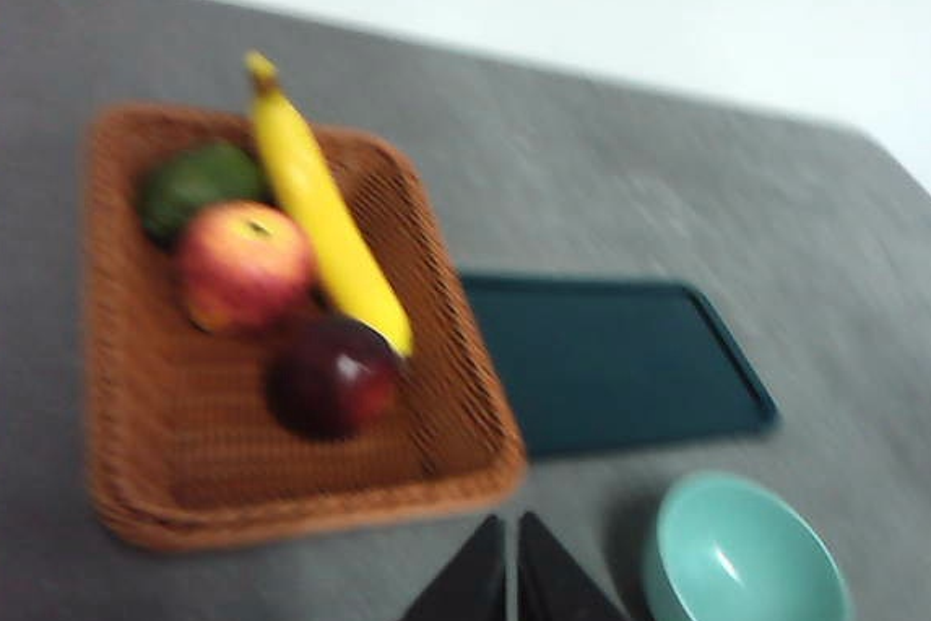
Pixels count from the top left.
how far ahead along the gripper direction is the yellow banana
(in inches) Tell me briefly.
Answer: It's 13.3 in.
Is the fingertip distance to the dark maroon plum shorter than 6.6 in? True or false?
Answer: False.
Forward distance along the approach axis, fingertips to the teal bowl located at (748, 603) (inches)? Tell me briefly.
Answer: 10.6 in along the approach axis.
Horizontal and vertical move so the jaws point at the teal bowl (inches)? Tell me briefly.
Answer: Move the gripper 5.7 in right and 9.0 in down.
How far should I advance the hand so its fingertips are level with the flat dark tray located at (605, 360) (inches)? Tell me briefly.
Answer: Around 16.2 in to go.
you're the gripper. is the brown wicker basket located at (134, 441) less than 4.4 in from your fingertips? True or false?
Answer: False.
What's the remaining forward stroke to the red-orange fruit located at (242, 264) (inches)? Tell me briefly.
Answer: 10.4 in or so.
